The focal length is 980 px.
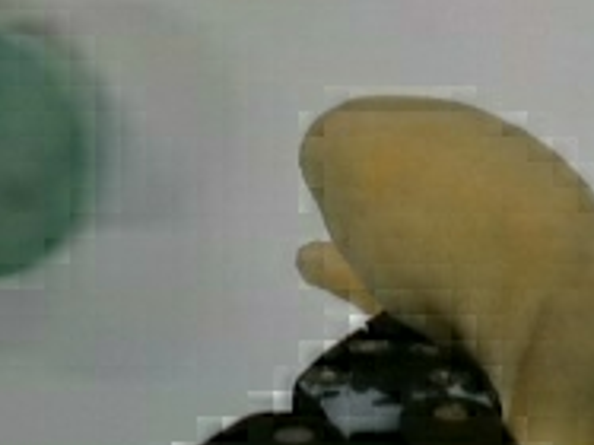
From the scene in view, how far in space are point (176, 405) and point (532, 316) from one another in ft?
1.372

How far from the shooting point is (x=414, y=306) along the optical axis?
0.154 metres

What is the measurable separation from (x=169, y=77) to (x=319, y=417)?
43.4 centimetres

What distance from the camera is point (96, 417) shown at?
54.8 cm

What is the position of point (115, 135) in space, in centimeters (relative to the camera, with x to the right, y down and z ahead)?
(-9.9, -4.8, 53.8)

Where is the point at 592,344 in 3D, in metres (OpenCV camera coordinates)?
(0.044, 0.018, 0.147)

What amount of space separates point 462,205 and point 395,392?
0.138 ft

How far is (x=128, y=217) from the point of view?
1.769 ft

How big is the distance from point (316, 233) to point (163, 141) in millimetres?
97

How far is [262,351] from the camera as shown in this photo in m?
0.540

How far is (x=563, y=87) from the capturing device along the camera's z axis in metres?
0.525

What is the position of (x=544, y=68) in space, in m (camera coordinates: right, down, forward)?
(0.135, -0.084, 0.527)

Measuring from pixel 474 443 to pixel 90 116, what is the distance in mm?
457

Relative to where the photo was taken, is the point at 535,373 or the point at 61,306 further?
the point at 61,306

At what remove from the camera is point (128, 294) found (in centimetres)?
54.3

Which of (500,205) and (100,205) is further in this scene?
(100,205)

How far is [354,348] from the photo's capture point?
0.466 ft

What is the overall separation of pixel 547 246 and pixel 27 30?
440 millimetres

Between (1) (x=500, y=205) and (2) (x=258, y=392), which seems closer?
(1) (x=500, y=205)

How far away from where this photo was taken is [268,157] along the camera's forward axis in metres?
0.535

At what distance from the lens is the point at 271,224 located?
539 millimetres
